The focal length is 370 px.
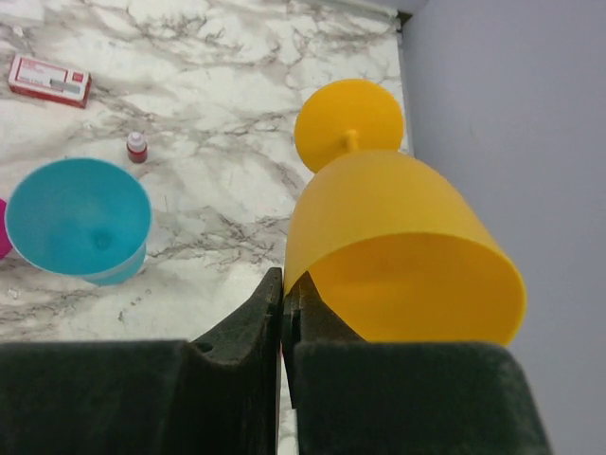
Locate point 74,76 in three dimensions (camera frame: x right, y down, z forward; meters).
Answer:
(-0.250, -0.166, 0.400)

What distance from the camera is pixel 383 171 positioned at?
0.15 metres

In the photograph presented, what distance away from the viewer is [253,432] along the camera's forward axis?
61 millimetres

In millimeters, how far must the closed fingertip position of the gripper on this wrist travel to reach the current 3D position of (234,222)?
316

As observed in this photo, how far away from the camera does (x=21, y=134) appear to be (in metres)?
0.38

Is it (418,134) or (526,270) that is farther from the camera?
(418,134)

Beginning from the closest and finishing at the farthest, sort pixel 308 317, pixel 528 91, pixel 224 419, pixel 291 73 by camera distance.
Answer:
pixel 224 419 < pixel 308 317 < pixel 528 91 < pixel 291 73

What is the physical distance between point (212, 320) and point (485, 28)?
0.53m

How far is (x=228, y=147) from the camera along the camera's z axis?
0.47m

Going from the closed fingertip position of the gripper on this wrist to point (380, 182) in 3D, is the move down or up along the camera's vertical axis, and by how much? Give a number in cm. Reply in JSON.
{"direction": "up", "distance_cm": 3.6}

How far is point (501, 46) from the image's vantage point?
1.603 feet

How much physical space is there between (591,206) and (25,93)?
604mm

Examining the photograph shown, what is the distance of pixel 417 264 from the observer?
18.4cm

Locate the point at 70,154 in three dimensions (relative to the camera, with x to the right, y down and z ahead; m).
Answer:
(-0.252, -0.081, 0.398)

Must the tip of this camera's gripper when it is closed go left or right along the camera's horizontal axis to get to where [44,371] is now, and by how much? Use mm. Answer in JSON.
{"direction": "left", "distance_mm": 16}

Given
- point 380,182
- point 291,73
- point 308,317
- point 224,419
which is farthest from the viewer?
point 291,73

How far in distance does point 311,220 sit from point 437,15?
61.7cm

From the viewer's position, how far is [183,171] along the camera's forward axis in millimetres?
441

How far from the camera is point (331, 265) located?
178 mm

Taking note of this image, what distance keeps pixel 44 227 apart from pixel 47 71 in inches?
8.98

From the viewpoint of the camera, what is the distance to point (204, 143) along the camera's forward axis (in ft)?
1.50

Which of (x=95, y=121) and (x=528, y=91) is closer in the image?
(x=95, y=121)

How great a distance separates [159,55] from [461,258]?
445 millimetres

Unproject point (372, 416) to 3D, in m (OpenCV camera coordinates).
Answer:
(0.006, 0.015, 0.031)

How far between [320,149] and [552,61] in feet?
1.16

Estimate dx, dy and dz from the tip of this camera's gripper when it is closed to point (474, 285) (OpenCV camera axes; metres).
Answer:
(0.080, 0.006, 0.012)
